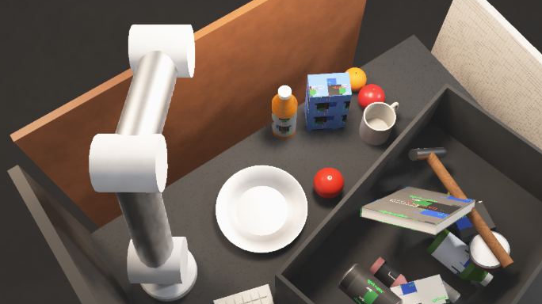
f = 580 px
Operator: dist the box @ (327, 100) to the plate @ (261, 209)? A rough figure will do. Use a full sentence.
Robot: The estimated distance from the plate @ (261, 209) to the box @ (327, 100) is 1ft.
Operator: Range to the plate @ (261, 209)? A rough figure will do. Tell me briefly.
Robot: Along the camera's viewing axis, the plate @ (261, 209) is 5ft out.
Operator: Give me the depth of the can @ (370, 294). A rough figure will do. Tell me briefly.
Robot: The camera's distance to the can @ (370, 294) comes out to 4ft.
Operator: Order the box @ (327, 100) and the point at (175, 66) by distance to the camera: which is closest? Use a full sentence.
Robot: Out of the box @ (327, 100) and the point at (175, 66), closest to the camera is the point at (175, 66).
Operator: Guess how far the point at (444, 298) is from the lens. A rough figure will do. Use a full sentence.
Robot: Judging by eye, the point at (444, 298) is 4ft from the camera.
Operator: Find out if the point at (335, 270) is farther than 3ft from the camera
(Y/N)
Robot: Y.
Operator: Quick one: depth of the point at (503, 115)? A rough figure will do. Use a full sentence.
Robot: The estimated depth of the point at (503, 115) from the camera is 6ft.
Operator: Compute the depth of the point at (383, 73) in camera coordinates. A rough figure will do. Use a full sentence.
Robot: The range from the camera to the point at (383, 73) is 5ft.
